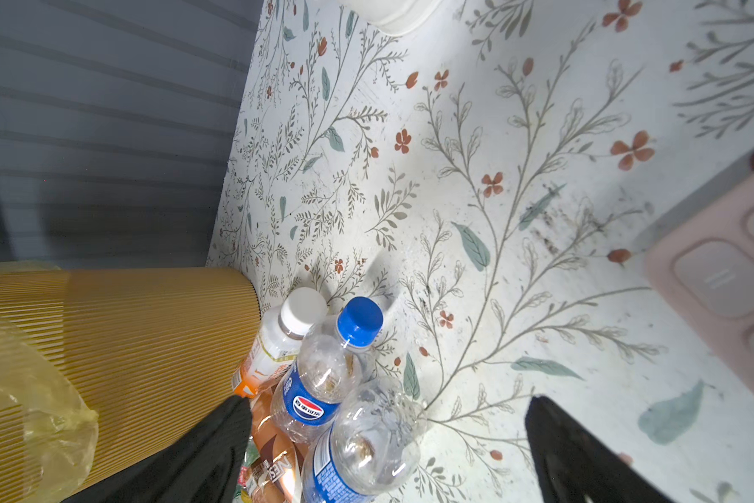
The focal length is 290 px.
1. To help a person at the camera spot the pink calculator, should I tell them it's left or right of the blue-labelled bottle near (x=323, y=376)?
right
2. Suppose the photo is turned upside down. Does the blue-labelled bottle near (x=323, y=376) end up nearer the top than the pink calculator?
yes
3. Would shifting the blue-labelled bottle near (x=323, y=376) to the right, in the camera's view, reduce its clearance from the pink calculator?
yes
